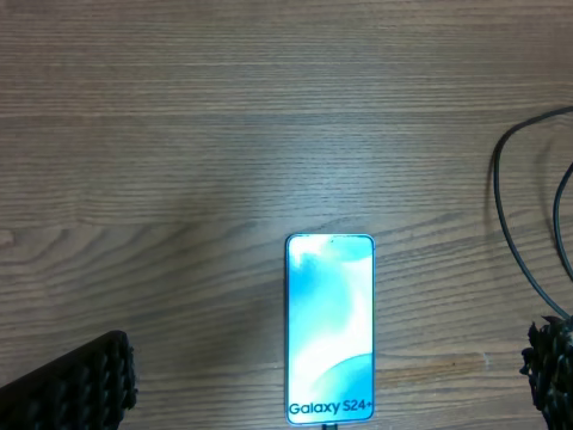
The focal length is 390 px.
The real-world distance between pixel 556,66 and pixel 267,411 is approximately 42.2cm.
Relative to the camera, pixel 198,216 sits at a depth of 33.0cm.
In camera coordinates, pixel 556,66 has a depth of 35.7cm.
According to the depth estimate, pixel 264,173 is 33.5cm from the camera.
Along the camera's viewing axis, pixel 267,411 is 32.7cm out.
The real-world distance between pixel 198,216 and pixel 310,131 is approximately 12.0cm.
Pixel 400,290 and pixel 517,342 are 12.6cm apart.
